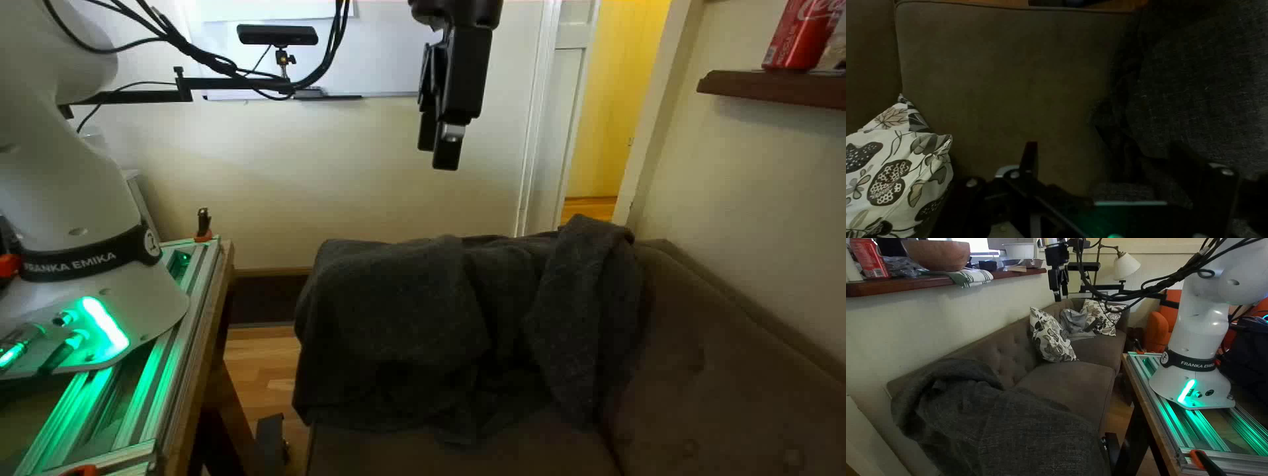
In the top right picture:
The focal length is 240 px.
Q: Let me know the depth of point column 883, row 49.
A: 29.0 in
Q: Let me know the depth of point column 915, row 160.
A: 22.6 in
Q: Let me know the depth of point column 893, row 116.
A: 27.4 in
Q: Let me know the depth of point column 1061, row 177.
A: 28.6 in
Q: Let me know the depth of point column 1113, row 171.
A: 27.8 in
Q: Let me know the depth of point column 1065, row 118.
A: 26.7 in
